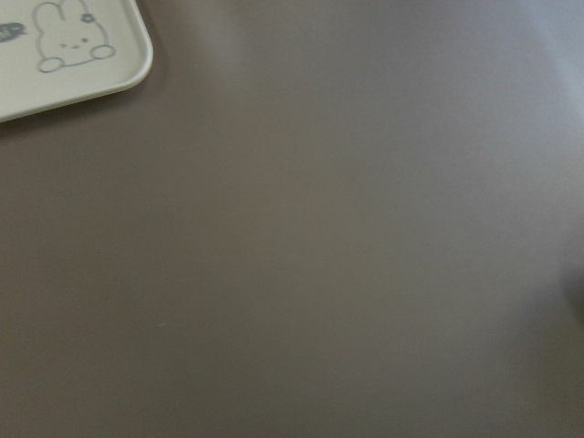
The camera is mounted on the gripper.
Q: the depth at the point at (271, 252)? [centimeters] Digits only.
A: 32.9
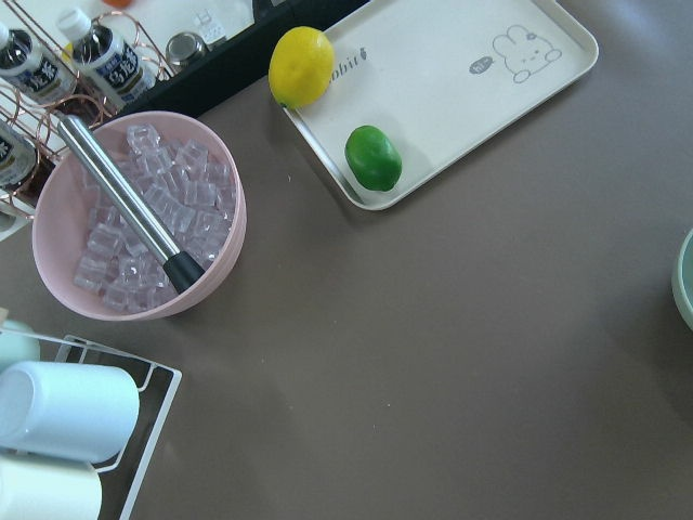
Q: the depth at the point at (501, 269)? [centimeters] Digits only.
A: 47.5
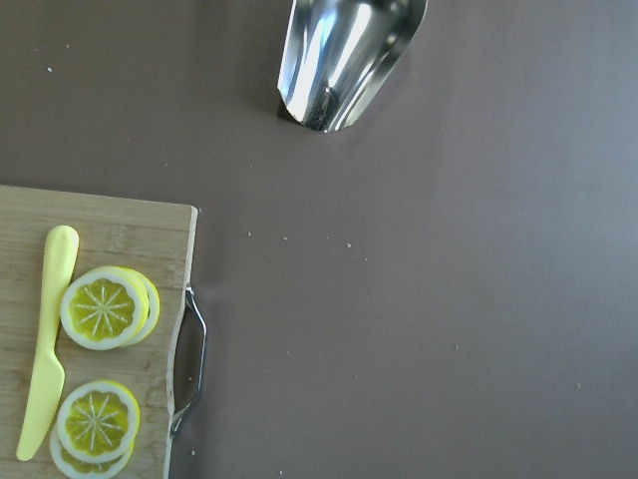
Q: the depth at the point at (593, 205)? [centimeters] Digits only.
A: 39.1
